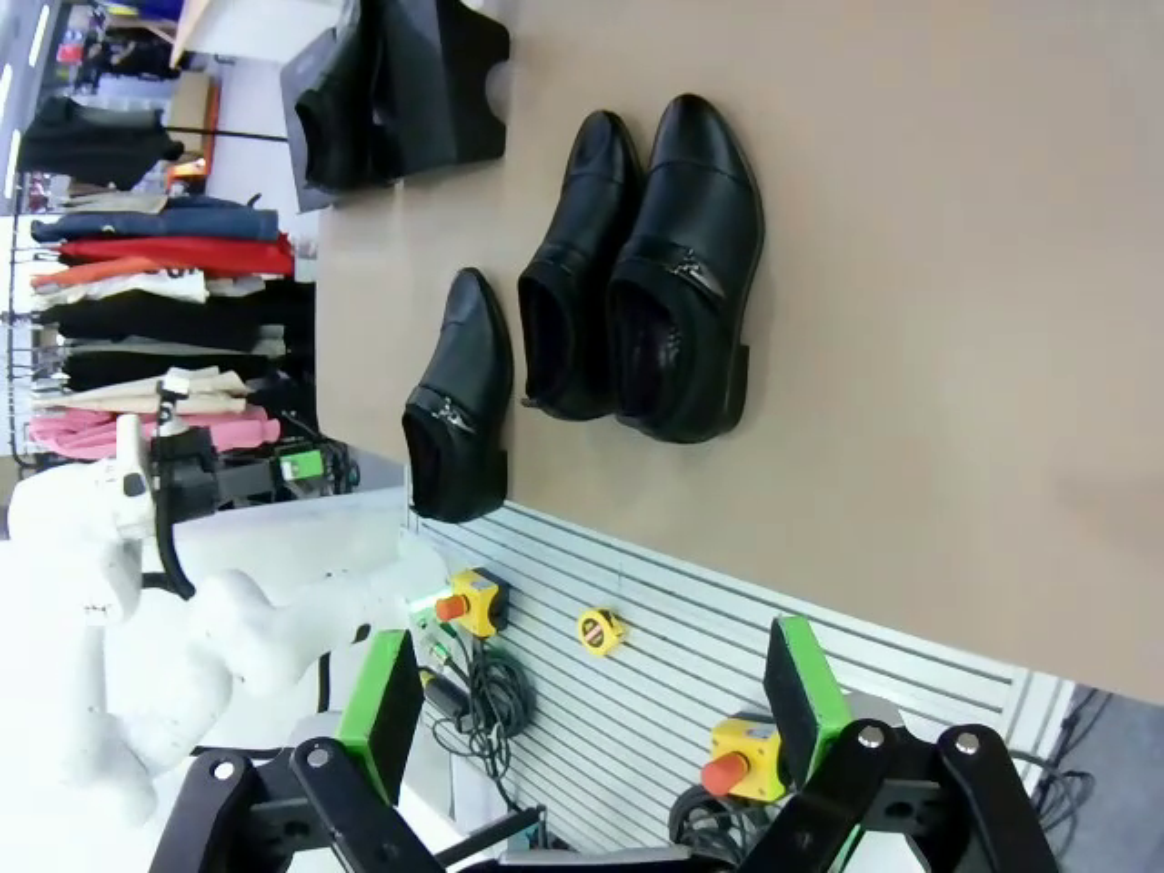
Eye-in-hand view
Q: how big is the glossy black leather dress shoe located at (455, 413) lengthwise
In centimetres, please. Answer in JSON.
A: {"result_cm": 27.1}
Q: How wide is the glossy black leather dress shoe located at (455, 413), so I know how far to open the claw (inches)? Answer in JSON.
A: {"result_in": 4.1}
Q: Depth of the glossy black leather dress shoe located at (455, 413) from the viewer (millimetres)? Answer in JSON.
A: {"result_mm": 668}
